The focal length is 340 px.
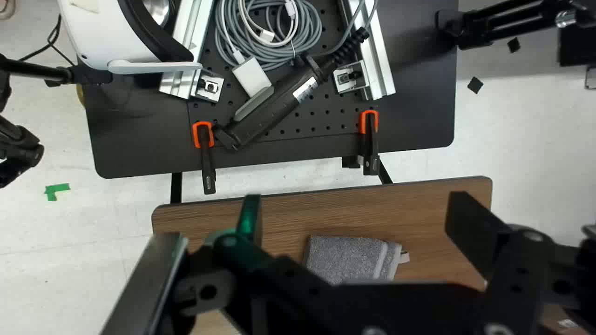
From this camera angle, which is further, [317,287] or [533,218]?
[533,218]

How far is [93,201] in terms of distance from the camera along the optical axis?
3.870 feet

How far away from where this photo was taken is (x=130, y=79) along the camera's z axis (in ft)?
1.62

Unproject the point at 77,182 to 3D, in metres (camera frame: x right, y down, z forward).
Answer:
(-0.749, 0.046, 1.158)

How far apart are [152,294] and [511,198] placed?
69.42 inches

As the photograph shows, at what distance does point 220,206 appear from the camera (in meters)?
0.57

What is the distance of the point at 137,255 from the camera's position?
1.25 metres

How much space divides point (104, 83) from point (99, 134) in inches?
3.39

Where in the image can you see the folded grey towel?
(349, 256)

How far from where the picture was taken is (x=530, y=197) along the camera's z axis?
1560 millimetres

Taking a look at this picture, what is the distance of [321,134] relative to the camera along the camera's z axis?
56.5cm

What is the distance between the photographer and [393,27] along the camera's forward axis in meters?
0.56

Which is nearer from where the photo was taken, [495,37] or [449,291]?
[449,291]

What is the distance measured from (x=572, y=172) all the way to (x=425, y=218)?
4.530ft

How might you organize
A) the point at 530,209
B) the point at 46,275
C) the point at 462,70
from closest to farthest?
the point at 46,275 < the point at 462,70 < the point at 530,209

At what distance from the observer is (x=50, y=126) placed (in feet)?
3.65

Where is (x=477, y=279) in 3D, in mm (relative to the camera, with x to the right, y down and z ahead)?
(372, 231, 713)

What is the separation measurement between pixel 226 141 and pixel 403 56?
330 mm
